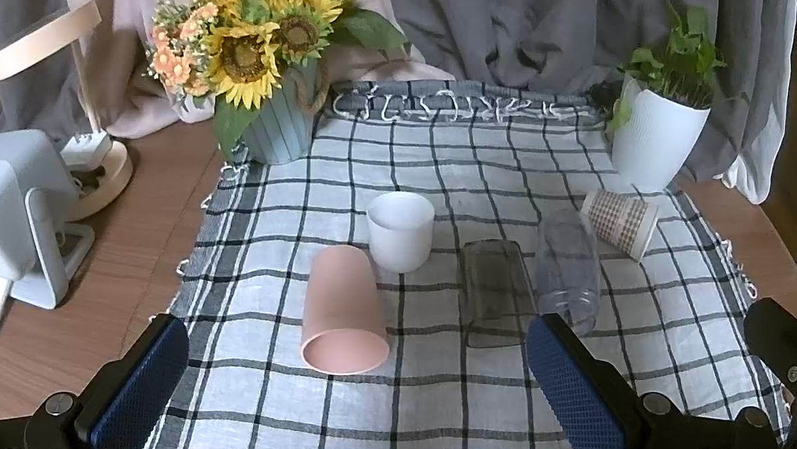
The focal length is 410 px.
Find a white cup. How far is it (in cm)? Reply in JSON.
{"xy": [397, 218], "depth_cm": 42.5}
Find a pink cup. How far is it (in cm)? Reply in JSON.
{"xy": [334, 294], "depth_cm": 34.1}
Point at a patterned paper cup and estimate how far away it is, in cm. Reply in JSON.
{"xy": [624, 221], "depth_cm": 39.8}
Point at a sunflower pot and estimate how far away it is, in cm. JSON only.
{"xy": [278, 136], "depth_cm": 55.2}
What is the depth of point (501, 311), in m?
0.38
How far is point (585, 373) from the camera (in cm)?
7.7
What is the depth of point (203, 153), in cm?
63.4
